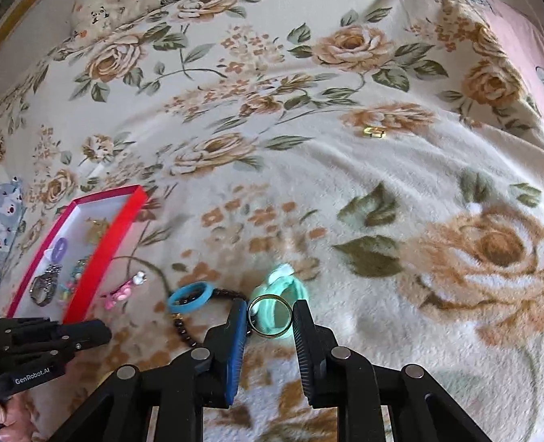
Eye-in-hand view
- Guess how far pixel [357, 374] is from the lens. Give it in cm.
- Close to 6.0 centimeters.
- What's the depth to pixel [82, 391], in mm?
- Around 132 millimeters.
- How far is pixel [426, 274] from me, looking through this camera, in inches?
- I'd estimate 5.5 inches.
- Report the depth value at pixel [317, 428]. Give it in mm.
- Estimated at 93 millimeters.
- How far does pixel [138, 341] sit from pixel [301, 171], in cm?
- Somewhere around 22.7 centimeters.
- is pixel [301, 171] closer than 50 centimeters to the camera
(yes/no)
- Yes
